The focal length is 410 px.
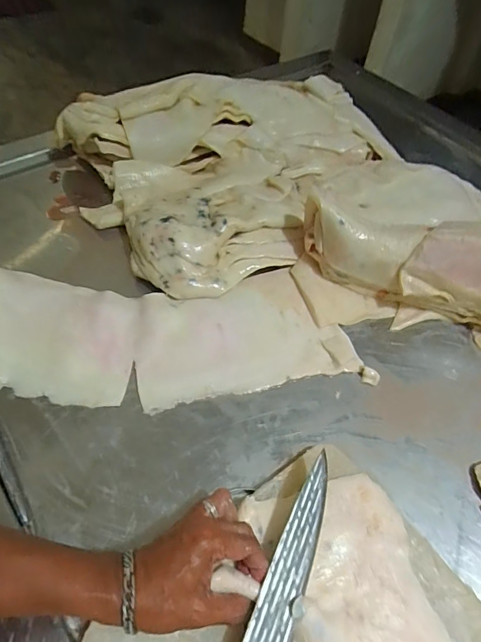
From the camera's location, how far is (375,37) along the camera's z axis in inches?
69.82

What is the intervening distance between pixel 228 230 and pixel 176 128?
227 millimetres

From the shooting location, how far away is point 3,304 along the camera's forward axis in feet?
1.700

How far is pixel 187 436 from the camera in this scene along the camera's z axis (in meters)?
0.454

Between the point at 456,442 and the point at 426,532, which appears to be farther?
the point at 456,442

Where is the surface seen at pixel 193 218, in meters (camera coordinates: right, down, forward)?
(-0.064, -0.139, 0.567)

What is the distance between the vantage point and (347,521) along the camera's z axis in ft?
1.272

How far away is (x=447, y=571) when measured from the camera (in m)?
0.371

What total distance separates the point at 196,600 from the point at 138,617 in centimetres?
4.4

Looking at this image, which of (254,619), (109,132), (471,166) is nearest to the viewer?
(254,619)

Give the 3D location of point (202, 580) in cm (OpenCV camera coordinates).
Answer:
(-3.0, 20.6, 31.4)

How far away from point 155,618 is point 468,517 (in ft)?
1.073

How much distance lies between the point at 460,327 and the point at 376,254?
16.3 cm

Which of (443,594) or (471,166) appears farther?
(471,166)

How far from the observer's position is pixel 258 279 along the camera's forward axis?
0.589 metres

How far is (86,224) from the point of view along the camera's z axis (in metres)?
0.649

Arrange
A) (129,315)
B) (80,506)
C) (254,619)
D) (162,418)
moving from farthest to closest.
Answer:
1. (129,315)
2. (162,418)
3. (80,506)
4. (254,619)

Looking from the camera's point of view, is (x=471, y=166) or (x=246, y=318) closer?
(x=246, y=318)

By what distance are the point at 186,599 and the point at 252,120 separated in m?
0.664

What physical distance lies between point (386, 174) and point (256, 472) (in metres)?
0.540

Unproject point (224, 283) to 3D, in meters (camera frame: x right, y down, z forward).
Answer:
(-0.022, -0.050, 0.556)

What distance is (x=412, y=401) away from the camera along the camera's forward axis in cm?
50.7

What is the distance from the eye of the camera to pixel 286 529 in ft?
1.169
